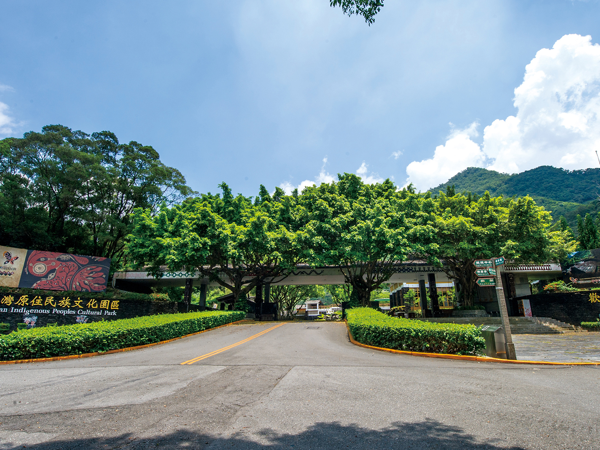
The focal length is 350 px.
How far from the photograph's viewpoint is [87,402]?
215 inches

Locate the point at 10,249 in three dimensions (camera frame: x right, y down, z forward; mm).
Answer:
(-16630, 1406, 20868)

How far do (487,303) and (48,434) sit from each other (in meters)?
33.4

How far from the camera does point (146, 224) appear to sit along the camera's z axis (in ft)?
79.4

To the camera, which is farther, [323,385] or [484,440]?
[323,385]

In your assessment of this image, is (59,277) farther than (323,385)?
Yes

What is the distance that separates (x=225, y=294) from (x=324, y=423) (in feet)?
202

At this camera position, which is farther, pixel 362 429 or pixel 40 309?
pixel 40 309

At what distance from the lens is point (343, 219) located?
73.9ft

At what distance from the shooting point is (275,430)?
4.11 metres

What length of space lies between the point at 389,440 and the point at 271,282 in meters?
27.4

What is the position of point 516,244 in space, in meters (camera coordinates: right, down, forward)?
(12.99, 1.16, 20.60)

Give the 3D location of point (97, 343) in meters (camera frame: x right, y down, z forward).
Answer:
(-6.33, 3.73, 11.40)

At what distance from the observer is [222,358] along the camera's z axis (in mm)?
9910

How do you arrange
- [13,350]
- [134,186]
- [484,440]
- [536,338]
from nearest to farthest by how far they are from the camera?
[484,440] < [13,350] < [536,338] < [134,186]

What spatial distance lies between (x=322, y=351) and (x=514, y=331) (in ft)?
49.1

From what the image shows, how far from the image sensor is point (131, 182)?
31.1 meters

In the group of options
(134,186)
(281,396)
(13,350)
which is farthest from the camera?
(134,186)

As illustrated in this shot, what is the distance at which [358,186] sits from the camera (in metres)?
25.5

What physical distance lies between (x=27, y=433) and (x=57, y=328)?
8446 mm

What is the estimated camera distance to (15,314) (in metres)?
18.3

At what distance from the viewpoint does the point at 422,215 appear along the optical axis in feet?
75.0

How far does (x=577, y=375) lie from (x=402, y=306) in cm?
2863
